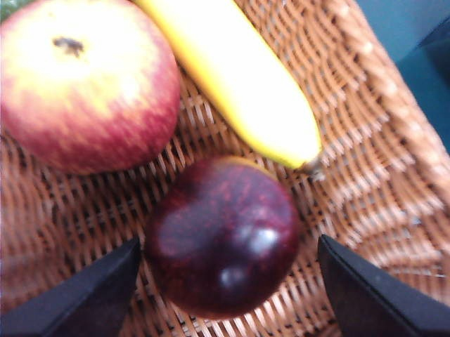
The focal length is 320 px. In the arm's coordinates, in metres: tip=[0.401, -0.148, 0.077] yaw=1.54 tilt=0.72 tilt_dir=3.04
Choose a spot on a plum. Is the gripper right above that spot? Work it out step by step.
Plum: at (223, 235)
Spot straight below the gripper: (232, 245)
Gap right in the image ~ -0.005 m
Gap up in the image ~ 0.000 m
Image right, in the arm's axes = (cos(yaw), sin(yaw)) = (cos(1.54), sin(1.54)) = (0.031, 1.000)
Image up, in the arm's axes = (-sin(yaw), cos(yaw)) = (-1.000, 0.031)
Move = gap right * image right + gap up * image up = -0.005 * (0.031, 1.000) + 0.000 * (-1.000, 0.031) = (0.000, -0.005) m
New position = tip + move = (0.401, -0.148) + (0.000, -0.005) = (0.401, -0.153) m
Distance to move = sqrt(0.000**2 + (-0.005)**2) = 0.005 m
Lined up (within 0.02 m)? 0.005 < 0.02, so yes
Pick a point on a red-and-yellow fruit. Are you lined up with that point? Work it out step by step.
Red-and-yellow fruit: at (85, 78)
Spot straight below the gripper: (232, 245)
Gap right in the image ~ -0.052 m
Gap up in the image ~ 0.050 m
Image right, in the arm's axes = (cos(yaw), sin(yaw)) = (cos(1.54), sin(1.54)) = (0.031, 1.000)
Image up, in the arm's axes = (-sin(yaw), cos(yaw)) = (-1.000, 0.031)
Move = gap right * image right + gap up * image up = -0.052 * (0.031, 1.000) + 0.050 * (-1.000, 0.031) = (-0.052, -0.050) m
New position = tip + move = (0.401, -0.148) + (-0.052, -0.050) = (0.349, -0.198) m
Distance to move = sqrt((-0.052)**2 + (-0.050)**2) = 0.072 m
Lined up (within 0.02 m)? 0.072 >= 0.02, so no
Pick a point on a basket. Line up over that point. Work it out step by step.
Basket: at (380, 140)
Spot straight below the gripper: (232, 245)
Gap right in the image ~ 0.064 m
Gap up in the image ~ 0.044 m
Image right, in the arm's axes = (cos(yaw), sin(yaw)) = (cos(1.54), sin(1.54)) = (0.031, 1.000)
Image up, in the arm's axes = (-sin(yaw), cos(yaw)) = (-1.000, 0.031)
Move = gap right * image right + gap up * image up = 0.064 * (0.031, 1.000) + 0.044 * (-1.000, 0.031) = (-0.042, 0.065) m
New position = tip + move = (0.401, -0.148) + (-0.042, 0.065) = (0.359, -0.083) m
Distance to move = sqrt((-0.042)**2 + 0.065**2) = 0.077 m
Lined up already (within 0.02 m)? 0.077 >= 0.02, so no
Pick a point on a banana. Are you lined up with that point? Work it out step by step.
Banana: at (239, 78)
Spot straight below the gripper: (232, 245)
Gap right in the image ~ 0.003 m
Gap up in the image ~ 0.073 m
Image right, in the arm's axes = (cos(yaw), sin(yaw)) = (cos(1.54), sin(1.54)) = (0.031, 1.000)
Image up, in the arm's axes = (-sin(yaw), cos(yaw)) = (-1.000, 0.031)
Move = gap right * image right + gap up * image up = 0.003 * (0.031, 1.000) + 0.073 * (-1.000, 0.031) = (-0.073, 0.005) m
New position = tip + move = (0.401, -0.148) + (-0.073, 0.005) = (0.328, -0.143) m
Distance to move = sqrt((-0.073)**2 + 0.005**2) = 0.073 m
Lined up (within 0.02 m)? 0.073 >= 0.02, so no
